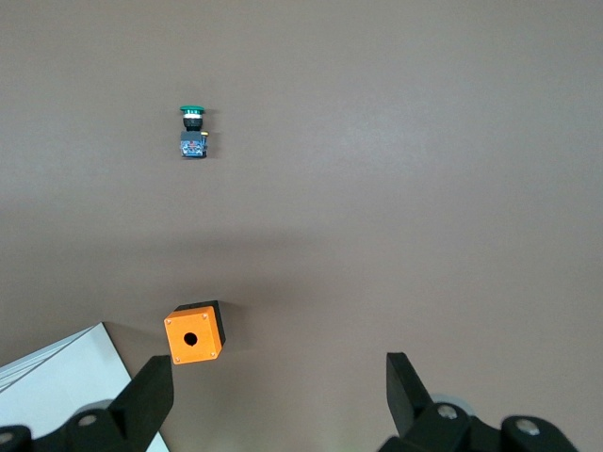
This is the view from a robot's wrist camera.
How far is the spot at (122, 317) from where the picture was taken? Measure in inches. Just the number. 25
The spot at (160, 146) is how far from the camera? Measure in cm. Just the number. 60
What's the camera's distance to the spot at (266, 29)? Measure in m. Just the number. 0.57
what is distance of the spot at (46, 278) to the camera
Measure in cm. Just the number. 64
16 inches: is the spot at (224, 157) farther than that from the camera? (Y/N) Y
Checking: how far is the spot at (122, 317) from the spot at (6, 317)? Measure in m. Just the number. 0.21
